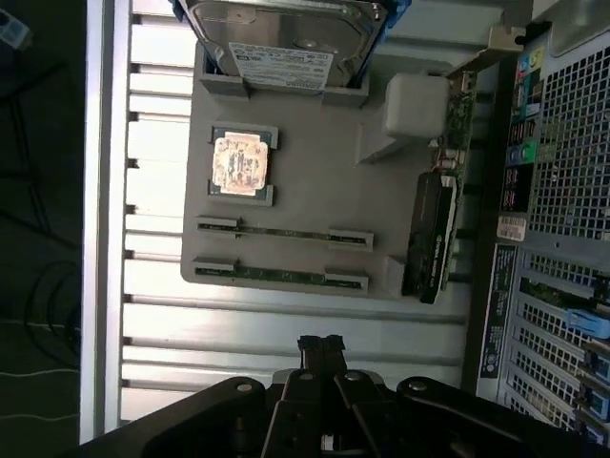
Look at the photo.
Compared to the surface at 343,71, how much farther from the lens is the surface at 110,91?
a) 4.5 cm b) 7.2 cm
b)
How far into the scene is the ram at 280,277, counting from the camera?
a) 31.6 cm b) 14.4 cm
a)
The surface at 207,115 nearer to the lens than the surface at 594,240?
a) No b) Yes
a)
